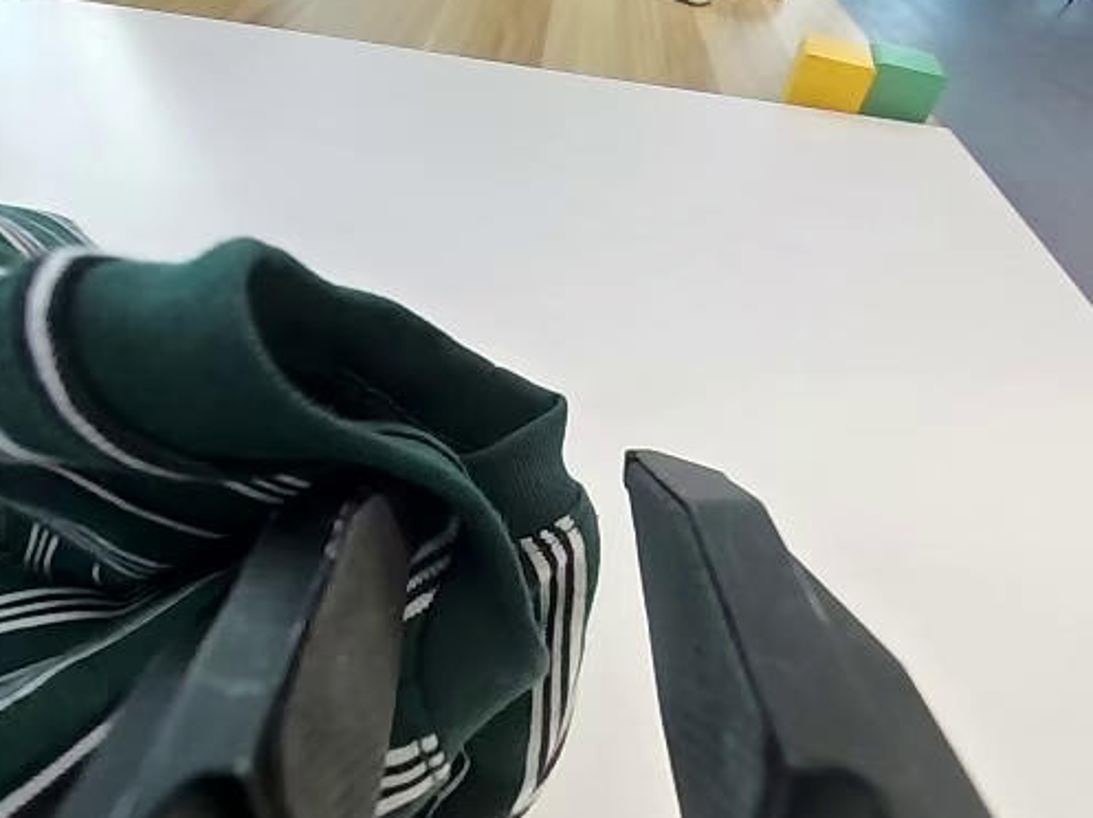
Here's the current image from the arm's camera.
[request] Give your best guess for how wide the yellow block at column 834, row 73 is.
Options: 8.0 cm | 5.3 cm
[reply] 5.3 cm
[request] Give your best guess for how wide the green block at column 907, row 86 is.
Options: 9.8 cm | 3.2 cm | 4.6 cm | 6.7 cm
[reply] 4.6 cm
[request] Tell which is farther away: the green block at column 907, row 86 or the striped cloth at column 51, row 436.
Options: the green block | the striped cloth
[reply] the green block
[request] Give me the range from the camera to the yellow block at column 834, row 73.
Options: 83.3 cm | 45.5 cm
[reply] 45.5 cm
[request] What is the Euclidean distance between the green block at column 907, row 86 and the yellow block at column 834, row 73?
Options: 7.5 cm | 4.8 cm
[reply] 4.8 cm
